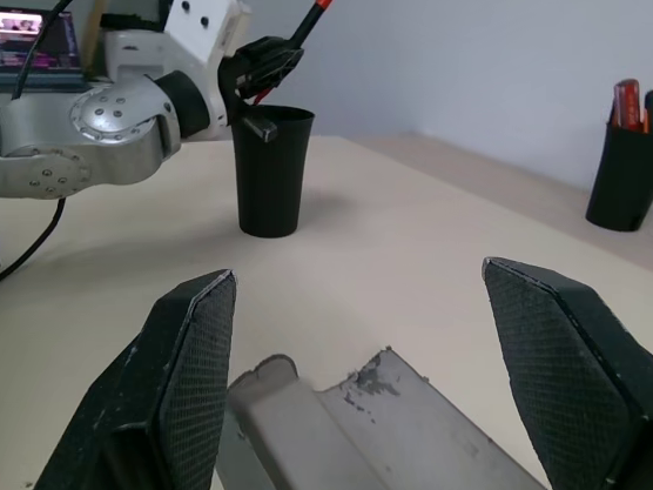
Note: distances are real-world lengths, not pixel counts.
The vector from pixel <619, 336> to pixel <278, 189> has a length of 383 mm.
The estimated depth of pixel <429, 438> from the camera is 245 mm.
The depth at pixel <619, 336> is 67 mm.
